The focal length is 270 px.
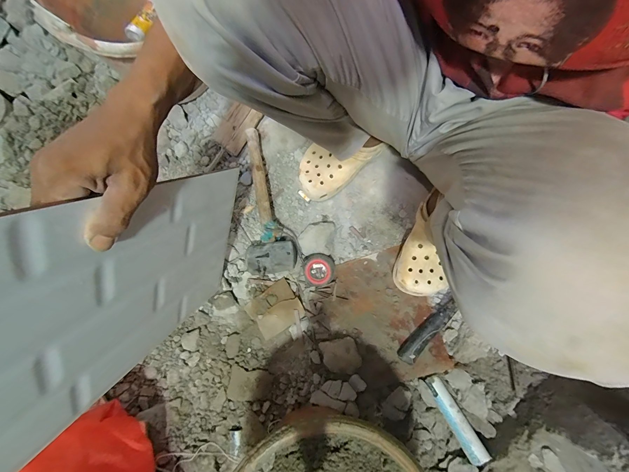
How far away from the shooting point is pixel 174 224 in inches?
12.77

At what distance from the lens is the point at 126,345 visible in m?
0.321

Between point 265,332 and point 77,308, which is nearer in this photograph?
point 77,308

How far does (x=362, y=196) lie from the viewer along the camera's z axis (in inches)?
22.33

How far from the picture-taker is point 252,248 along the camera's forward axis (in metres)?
0.521

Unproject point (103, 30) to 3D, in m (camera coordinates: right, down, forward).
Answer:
(-0.439, -0.429, 0.558)

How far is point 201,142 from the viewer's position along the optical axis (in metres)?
0.608

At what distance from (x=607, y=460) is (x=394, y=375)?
27.6 cm

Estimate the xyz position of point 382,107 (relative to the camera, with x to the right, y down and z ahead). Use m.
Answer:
(0.081, -0.153, 0.318)

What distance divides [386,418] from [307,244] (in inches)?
13.75

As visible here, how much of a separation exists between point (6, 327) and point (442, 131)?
454 mm

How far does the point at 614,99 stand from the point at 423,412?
520 millimetres

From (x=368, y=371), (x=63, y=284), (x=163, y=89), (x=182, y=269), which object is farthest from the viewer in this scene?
(x=368, y=371)

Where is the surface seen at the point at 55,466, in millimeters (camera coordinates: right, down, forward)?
(-303, 269, 313)

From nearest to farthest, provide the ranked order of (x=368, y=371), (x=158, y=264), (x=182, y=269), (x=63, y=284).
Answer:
(x=63, y=284) → (x=158, y=264) → (x=182, y=269) → (x=368, y=371)

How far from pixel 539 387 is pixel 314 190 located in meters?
0.540

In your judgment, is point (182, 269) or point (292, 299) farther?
point (292, 299)

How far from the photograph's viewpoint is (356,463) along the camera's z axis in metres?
0.318

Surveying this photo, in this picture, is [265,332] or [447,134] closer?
[447,134]

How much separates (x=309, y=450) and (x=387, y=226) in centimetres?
39.8

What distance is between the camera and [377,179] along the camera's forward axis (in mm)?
562

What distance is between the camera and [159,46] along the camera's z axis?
0.252 m

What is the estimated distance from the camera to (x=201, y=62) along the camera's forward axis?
20.7 cm
